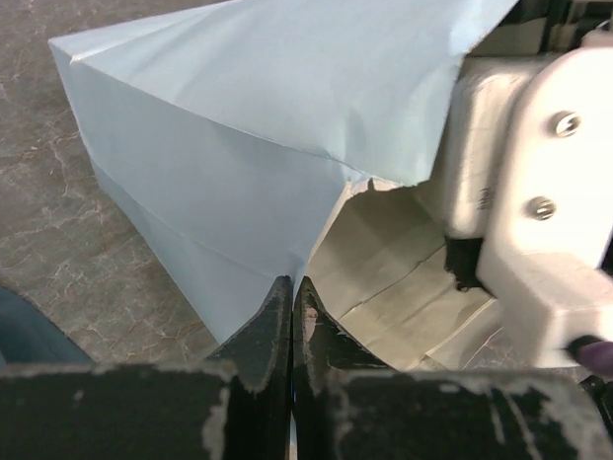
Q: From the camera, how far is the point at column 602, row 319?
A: It's about 3.3 inches away.
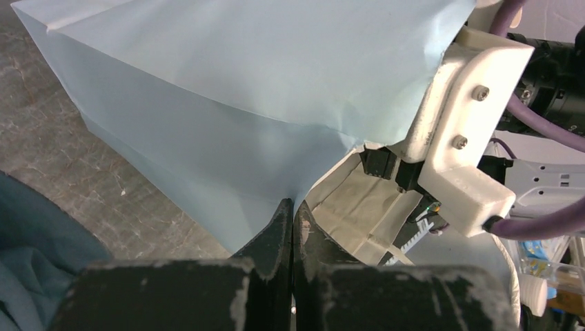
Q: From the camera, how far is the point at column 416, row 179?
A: It's about 4.8 inches away.
